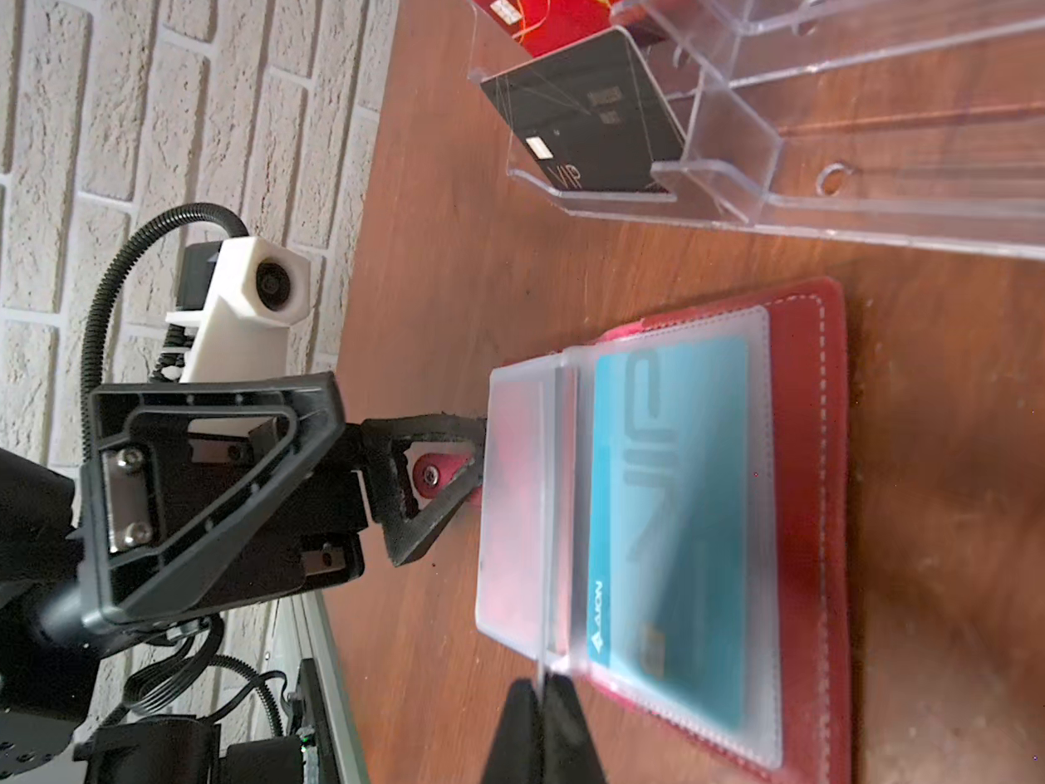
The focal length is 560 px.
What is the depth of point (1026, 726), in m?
0.090
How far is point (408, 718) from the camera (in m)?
0.310
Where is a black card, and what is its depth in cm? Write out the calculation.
Position in the image: (581, 102)
Endpoints: (553, 52), (623, 192)
Apparent span = sqrt((623 - 553)^2 + (192 - 52)^2) = 157 px
True span ≈ 4.5 cm
Distance from the camera = focal length * true span / apparent span = 560 * 4.5 / 157 = 16.1 cm
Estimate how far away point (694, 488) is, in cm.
14.0
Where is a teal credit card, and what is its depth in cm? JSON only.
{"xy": [669, 462], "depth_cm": 14.8}
